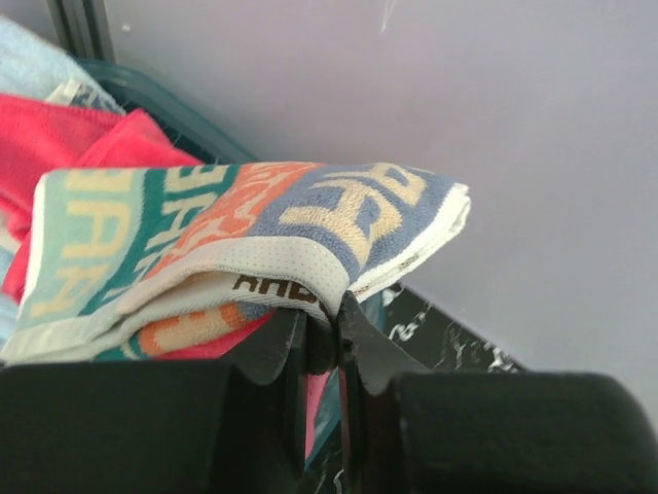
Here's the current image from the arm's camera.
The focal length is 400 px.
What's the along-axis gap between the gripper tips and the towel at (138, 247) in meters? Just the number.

0.068

